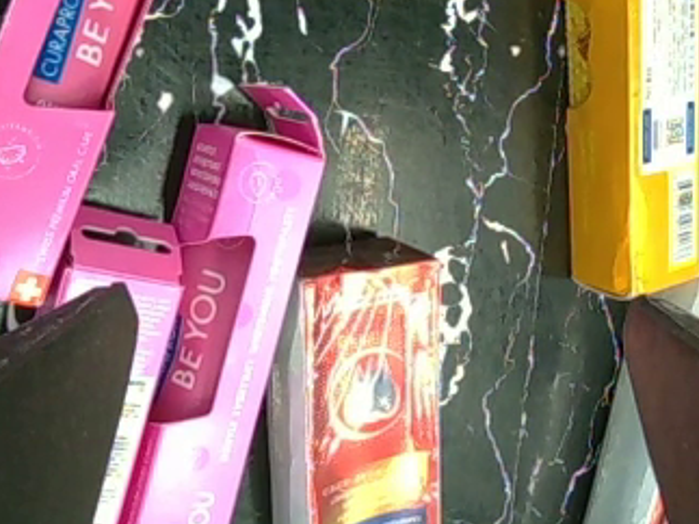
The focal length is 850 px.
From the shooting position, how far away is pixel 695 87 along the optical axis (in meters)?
0.359

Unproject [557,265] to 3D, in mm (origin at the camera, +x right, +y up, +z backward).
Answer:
(98, -1, -396)

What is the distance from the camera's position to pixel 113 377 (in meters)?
0.141

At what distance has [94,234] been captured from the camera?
27.2 centimetres

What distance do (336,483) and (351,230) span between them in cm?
9.6

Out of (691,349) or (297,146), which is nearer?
(691,349)

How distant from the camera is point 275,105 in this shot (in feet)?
0.951

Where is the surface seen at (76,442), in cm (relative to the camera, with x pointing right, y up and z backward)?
(-3.9, -2.6, -12.5)

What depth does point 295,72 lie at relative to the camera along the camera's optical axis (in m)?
0.312

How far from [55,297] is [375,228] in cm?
13.3

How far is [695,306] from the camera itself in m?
0.392

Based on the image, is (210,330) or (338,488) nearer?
(210,330)

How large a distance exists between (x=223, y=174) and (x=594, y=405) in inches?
9.85

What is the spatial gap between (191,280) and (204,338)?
0.066ft

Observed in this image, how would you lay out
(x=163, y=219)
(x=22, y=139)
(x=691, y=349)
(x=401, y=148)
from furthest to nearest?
(x=401, y=148), (x=163, y=219), (x=22, y=139), (x=691, y=349)

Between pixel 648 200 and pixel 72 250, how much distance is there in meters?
0.237

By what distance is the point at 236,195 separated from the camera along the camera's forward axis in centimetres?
27.0

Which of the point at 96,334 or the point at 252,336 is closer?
the point at 96,334

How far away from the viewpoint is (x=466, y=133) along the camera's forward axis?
1.164 feet

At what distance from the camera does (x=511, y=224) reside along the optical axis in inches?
14.86

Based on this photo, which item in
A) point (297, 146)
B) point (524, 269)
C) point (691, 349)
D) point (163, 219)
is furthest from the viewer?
point (524, 269)

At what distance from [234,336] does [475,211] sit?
0.439 ft

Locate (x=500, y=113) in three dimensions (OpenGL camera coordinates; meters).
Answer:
(0.066, 0.065, -0.362)
